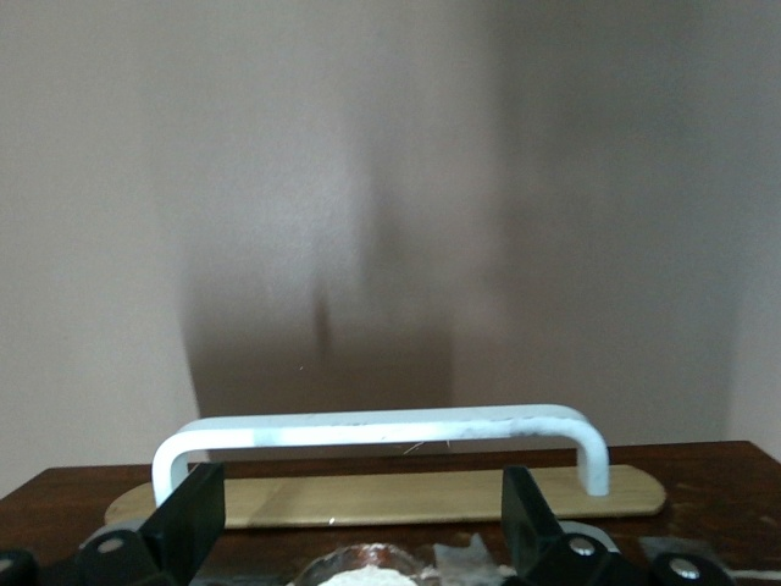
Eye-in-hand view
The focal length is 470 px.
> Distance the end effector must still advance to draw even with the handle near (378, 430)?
0.6 centimetres
